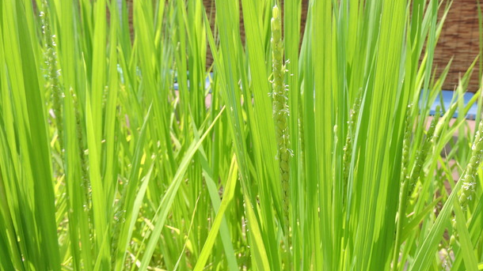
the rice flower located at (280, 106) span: 0.170 m
